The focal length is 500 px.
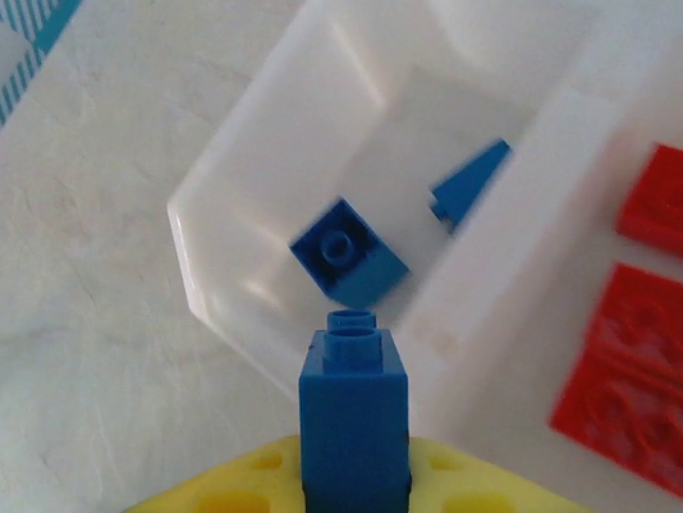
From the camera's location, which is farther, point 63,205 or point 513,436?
point 63,205

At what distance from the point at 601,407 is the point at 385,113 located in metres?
0.17

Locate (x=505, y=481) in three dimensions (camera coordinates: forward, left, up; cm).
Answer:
(7.1, -2.4, -3.3)

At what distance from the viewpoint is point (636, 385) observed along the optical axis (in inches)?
6.65

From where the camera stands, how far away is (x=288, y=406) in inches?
9.64

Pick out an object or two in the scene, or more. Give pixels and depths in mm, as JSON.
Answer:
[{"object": "blue brick", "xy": [353, 404], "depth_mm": 71}]

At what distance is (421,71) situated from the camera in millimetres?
265

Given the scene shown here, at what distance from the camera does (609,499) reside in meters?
0.18

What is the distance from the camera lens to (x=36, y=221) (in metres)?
0.36

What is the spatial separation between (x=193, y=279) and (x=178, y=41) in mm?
215

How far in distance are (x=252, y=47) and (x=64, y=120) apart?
0.17m

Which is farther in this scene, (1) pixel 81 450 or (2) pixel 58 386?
(2) pixel 58 386

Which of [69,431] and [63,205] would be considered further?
[63,205]

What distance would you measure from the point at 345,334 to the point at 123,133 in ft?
1.07

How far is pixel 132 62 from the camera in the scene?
37.4 centimetres

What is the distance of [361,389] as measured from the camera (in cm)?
7.1

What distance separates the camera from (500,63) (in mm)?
217

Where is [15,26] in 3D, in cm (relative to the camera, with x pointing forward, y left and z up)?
(44.9, 28.6, 20.2)
